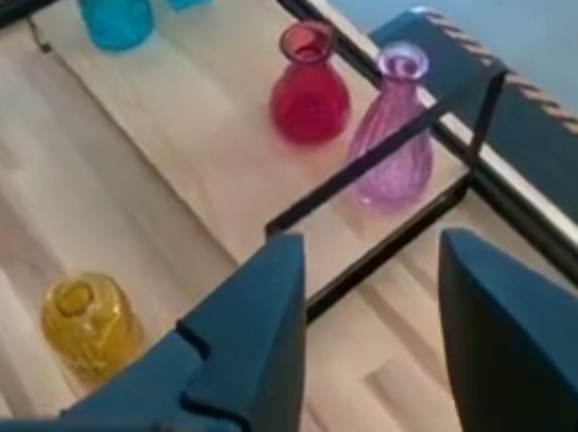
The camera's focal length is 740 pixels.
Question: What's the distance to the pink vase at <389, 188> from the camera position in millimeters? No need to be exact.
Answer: Relative to the camera, the pink vase at <389, 188> sits at a depth of 574 mm.

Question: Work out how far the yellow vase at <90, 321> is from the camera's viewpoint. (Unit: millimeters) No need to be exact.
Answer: The yellow vase at <90, 321> is at a depth of 497 mm.

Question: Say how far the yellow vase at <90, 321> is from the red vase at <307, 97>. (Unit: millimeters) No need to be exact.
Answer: A straight line from the yellow vase at <90, 321> to the red vase at <307, 97> would be 232 mm long.

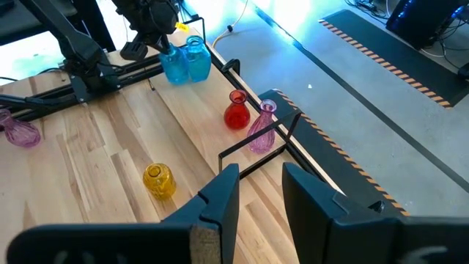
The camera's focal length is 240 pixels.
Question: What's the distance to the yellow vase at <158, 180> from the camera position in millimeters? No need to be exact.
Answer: Relative to the camera, the yellow vase at <158, 180> sits at a depth of 493 mm.

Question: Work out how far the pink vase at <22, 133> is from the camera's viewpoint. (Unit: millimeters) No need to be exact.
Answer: The pink vase at <22, 133> is at a depth of 577 mm.

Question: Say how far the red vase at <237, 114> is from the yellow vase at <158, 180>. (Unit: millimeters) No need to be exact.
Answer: A straight line from the red vase at <237, 114> to the yellow vase at <158, 180> would be 235 mm long.

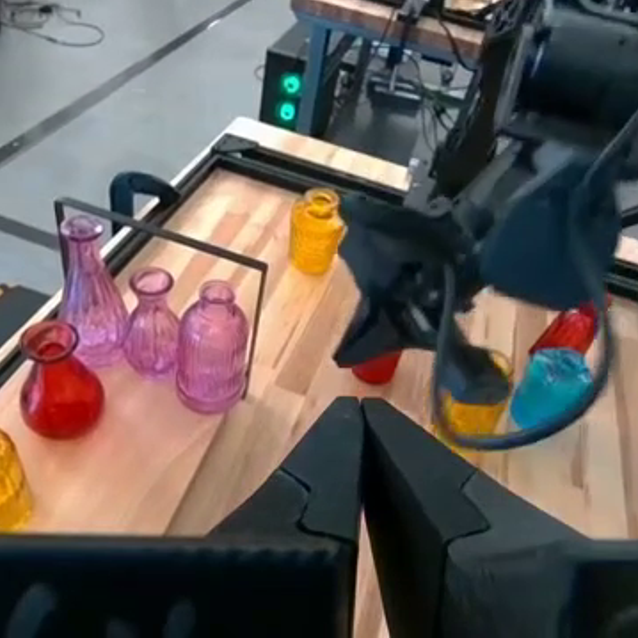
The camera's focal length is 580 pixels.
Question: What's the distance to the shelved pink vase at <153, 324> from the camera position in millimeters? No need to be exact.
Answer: Relative to the camera, the shelved pink vase at <153, 324> sits at a depth of 513 mm.

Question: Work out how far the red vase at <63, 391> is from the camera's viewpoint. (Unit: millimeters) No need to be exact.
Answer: The red vase at <63, 391> is at a depth of 465 mm.

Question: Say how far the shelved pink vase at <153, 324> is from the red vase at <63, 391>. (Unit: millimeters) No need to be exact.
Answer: A straight line from the shelved pink vase at <153, 324> to the red vase at <63, 391> would be 95 mm long.

